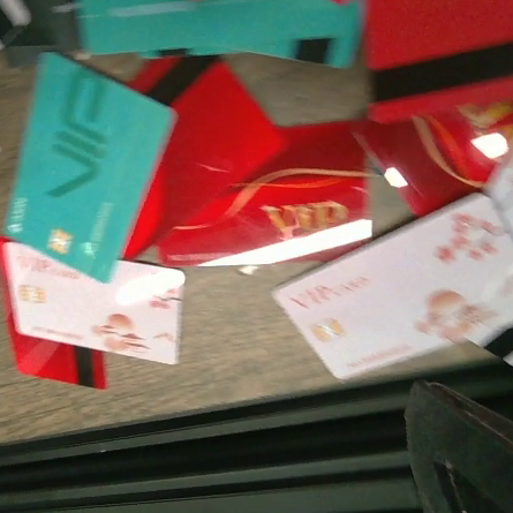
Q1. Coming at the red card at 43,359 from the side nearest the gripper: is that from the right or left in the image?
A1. right

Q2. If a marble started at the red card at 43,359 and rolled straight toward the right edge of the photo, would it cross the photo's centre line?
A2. yes

